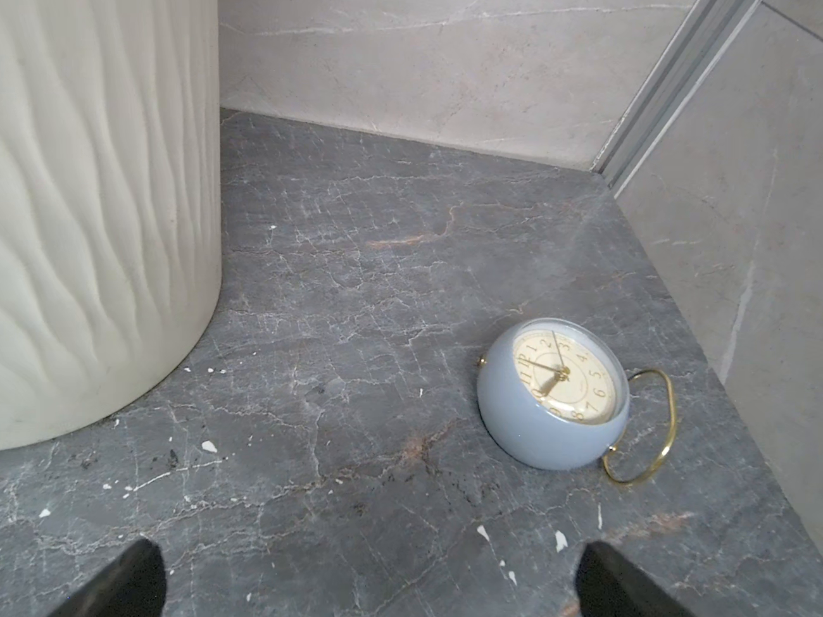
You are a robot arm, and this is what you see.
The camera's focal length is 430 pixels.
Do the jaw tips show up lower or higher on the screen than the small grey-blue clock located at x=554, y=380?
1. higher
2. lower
2. lower

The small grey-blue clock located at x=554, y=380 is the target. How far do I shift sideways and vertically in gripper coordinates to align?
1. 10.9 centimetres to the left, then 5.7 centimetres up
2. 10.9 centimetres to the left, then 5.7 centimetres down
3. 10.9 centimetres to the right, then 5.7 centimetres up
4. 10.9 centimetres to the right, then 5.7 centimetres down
4. 10.9 centimetres to the right, then 5.7 centimetres down

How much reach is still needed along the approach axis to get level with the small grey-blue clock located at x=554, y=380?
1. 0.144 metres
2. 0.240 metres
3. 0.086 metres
1. 0.144 metres

